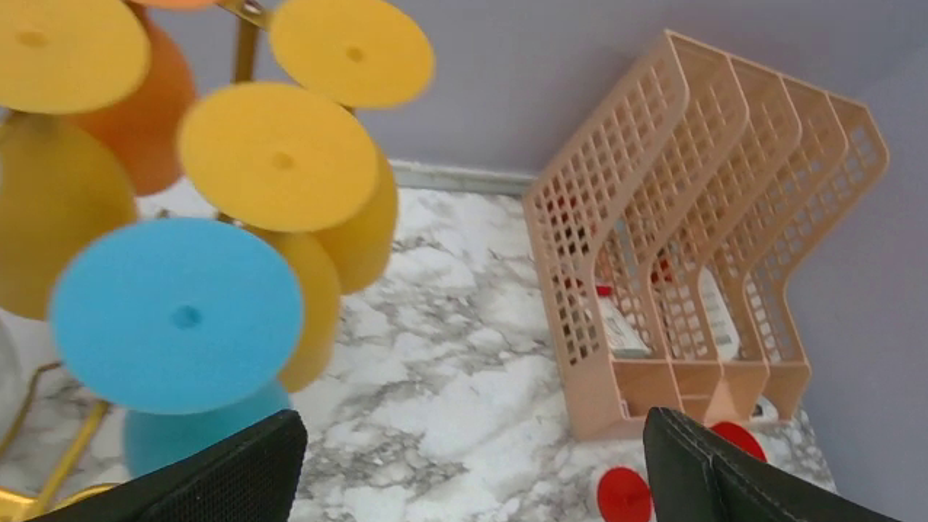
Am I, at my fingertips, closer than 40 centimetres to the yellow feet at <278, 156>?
yes
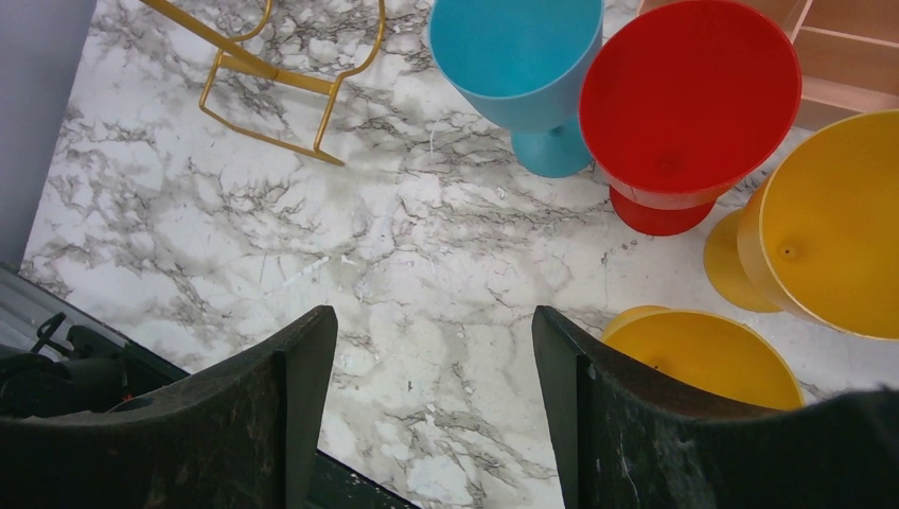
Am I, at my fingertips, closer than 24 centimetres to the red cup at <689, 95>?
yes
